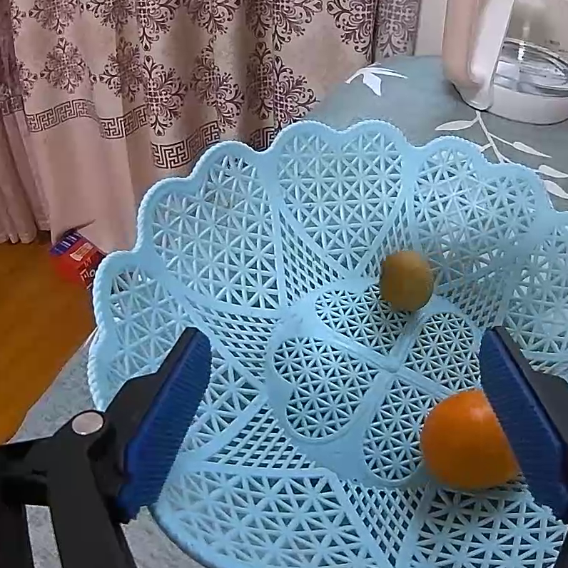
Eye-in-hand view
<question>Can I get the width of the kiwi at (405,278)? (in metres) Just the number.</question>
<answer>0.026</answer>
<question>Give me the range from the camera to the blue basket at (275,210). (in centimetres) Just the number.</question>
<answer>20.7</answer>
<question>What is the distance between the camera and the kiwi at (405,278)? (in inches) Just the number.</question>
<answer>7.7</answer>
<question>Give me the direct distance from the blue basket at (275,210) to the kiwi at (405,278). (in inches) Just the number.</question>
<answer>2.7</answer>
